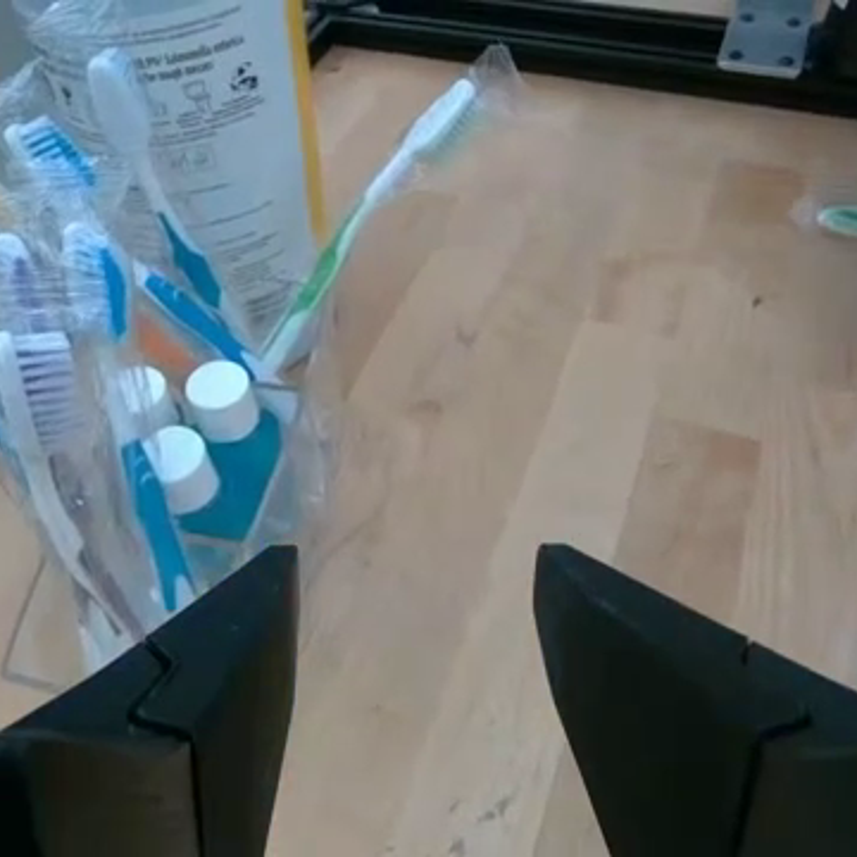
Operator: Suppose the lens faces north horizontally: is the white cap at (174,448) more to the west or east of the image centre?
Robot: west
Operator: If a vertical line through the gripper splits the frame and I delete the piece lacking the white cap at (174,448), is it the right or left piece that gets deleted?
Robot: right
